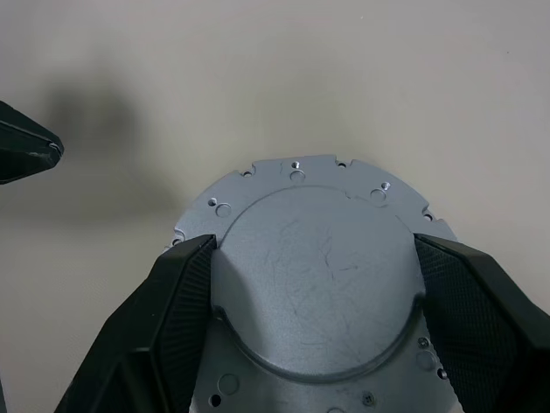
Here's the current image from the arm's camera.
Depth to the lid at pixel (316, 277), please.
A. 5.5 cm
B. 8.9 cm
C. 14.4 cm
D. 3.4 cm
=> B.
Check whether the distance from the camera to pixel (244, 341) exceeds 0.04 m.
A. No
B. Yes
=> B.
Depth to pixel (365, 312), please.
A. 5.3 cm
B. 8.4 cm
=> B.
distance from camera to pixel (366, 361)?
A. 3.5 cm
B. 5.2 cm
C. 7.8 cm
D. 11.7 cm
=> C.
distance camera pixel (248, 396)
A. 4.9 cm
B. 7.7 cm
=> B.
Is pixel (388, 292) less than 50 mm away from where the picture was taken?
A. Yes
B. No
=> B.
